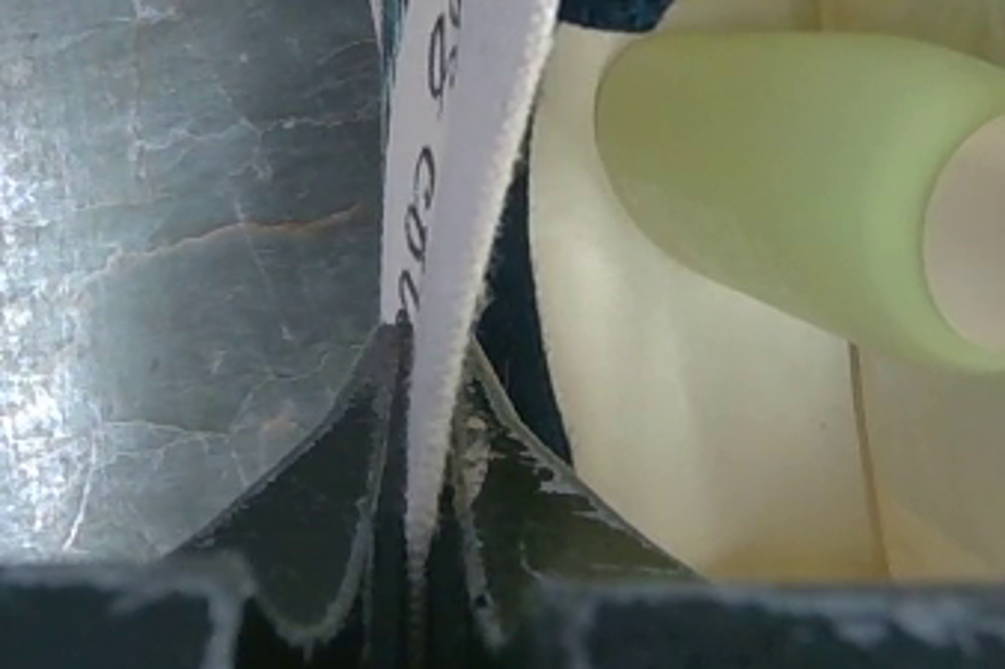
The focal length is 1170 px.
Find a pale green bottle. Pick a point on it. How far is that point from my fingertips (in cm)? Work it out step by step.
Where the fingertips would meet: pixel (422, 344), depth ≈ 14.9 cm
Pale green bottle: pixel (887, 188), depth ≈ 21.2 cm
Forward = object depth - fingertip depth = 21.2 - 14.9 = 6.3 cm
Right of the fingertips ≈ 8.4 cm
Down from the fingertips ≈ -2.0 cm
Distance = √(forward² + right² + down²) = √(6.3² + 8.4² + (-2.0)²) = 10.7 cm
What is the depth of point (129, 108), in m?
0.31
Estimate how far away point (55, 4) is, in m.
0.30
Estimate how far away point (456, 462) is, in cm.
9.8
